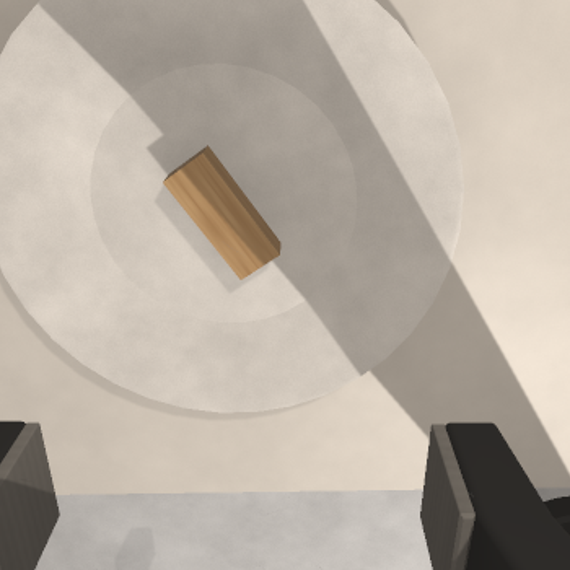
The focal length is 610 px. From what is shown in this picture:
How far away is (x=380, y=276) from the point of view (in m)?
0.358

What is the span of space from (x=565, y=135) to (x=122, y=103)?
0.781 feet

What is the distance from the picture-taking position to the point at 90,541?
18.54 inches

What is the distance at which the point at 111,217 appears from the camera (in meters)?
0.356

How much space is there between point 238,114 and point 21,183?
0.123 metres

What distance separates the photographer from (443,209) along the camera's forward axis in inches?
13.04

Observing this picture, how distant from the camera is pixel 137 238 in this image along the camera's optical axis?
0.361 m

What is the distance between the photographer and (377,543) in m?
0.462

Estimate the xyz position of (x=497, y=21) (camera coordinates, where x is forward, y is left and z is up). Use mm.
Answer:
(310, -107, 132)

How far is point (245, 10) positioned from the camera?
30.1cm

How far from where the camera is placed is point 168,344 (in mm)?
383

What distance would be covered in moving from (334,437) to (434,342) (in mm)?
97

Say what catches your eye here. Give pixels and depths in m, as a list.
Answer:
- plate (276, 124): 0.331 m
- block (223, 212): 0.333 m

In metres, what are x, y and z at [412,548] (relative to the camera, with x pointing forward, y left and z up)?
(0.463, -0.098, -0.202)
